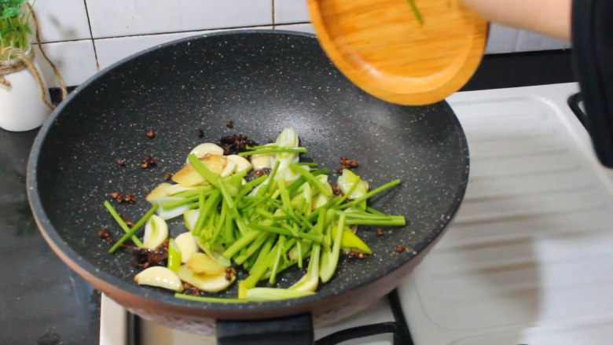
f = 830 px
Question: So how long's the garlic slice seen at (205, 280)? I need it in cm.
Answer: 3.8 centimeters

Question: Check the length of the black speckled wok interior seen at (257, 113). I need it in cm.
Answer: 34.0 centimeters

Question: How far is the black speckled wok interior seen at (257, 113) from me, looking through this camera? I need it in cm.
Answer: 70.0 centimeters

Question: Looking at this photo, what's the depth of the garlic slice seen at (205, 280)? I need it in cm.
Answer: 58.6 centimeters

